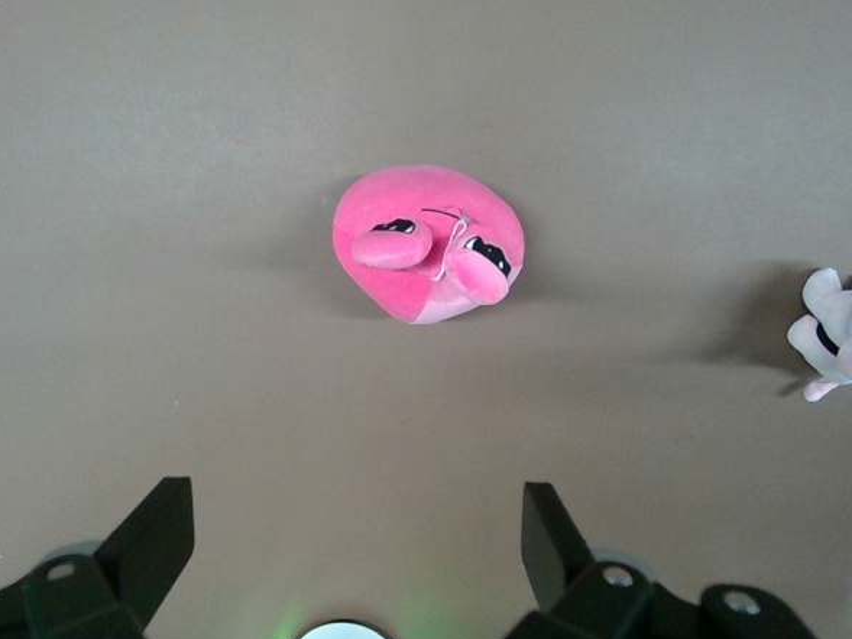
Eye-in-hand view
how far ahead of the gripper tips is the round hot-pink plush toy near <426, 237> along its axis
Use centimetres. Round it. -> Approx. 27 centimetres.
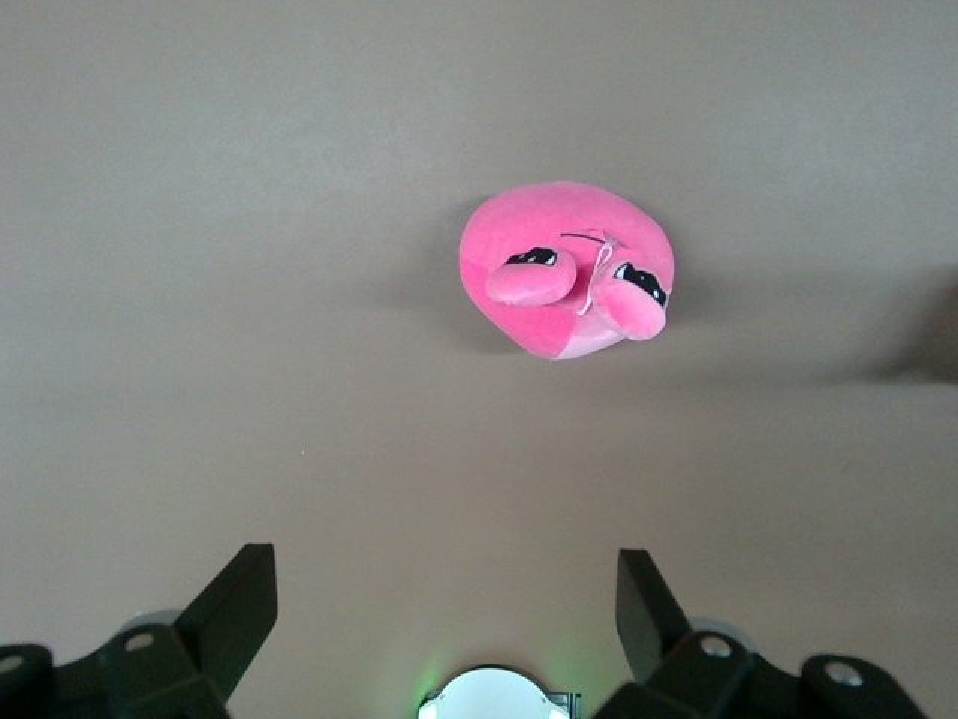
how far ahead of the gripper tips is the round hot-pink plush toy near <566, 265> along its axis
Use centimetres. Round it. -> Approx. 24 centimetres.
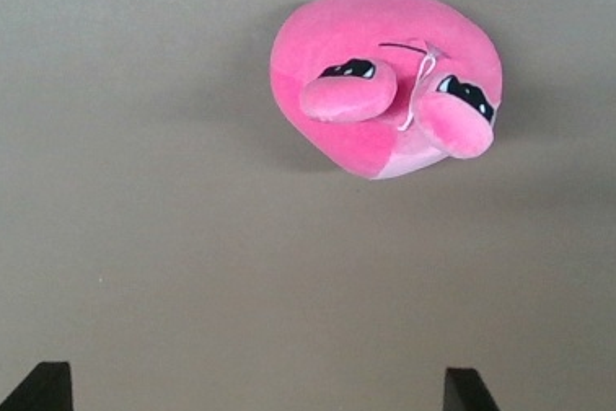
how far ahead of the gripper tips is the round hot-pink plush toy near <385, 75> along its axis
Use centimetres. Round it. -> Approx. 24 centimetres.
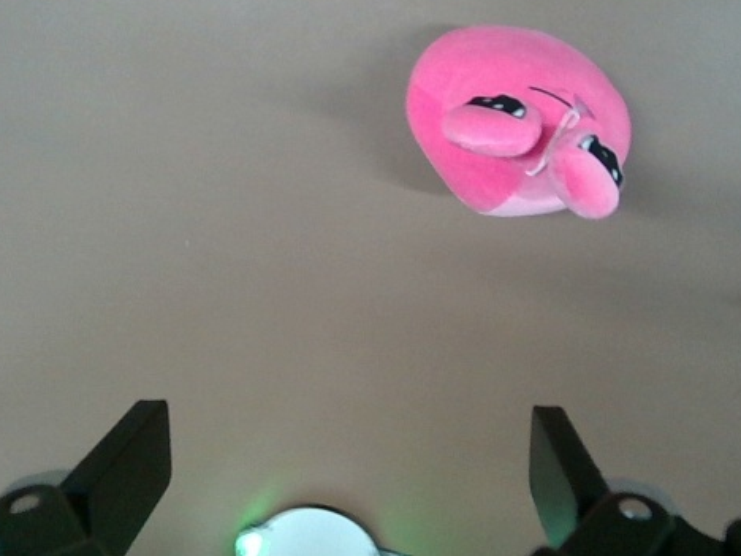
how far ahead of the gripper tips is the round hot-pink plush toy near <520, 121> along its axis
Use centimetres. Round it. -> Approx. 23 centimetres.
